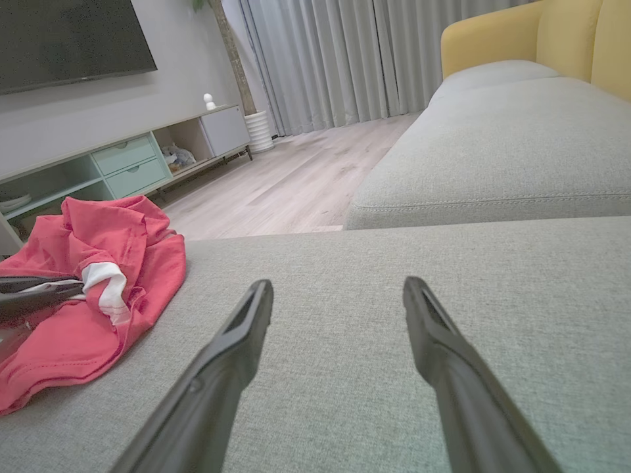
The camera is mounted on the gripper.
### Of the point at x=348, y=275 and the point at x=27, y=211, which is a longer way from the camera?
The point at x=27, y=211.

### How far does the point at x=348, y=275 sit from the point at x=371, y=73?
3.598 meters.

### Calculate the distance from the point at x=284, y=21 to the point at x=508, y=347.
4.051 meters.

